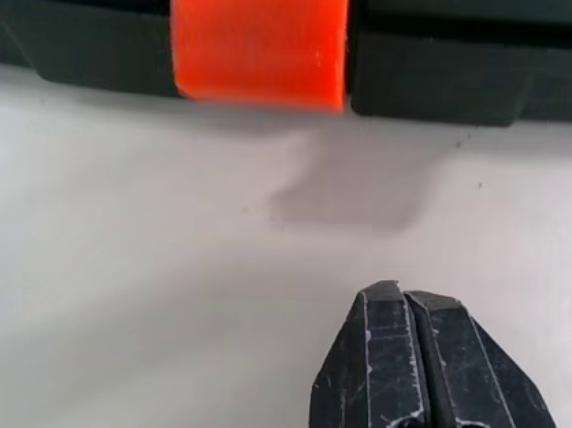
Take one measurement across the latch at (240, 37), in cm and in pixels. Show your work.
Actual size ≈ 2.8 cm
Endpoints: (171, 37), (345, 37)
Apparent size = 345 - 171 = 174 px
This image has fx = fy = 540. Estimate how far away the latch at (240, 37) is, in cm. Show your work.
Depth = focal length × actual size / apparent size = 540 × 2.8 / 174 = 8.7 cm
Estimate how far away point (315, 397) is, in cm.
6.8
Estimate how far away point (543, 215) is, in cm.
12.1
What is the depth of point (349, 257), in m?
0.118
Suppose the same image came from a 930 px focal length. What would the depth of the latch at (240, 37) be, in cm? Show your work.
Depth = focal length × actual size / apparent size = 930 × 2.8 / 174 = 15.0 cm
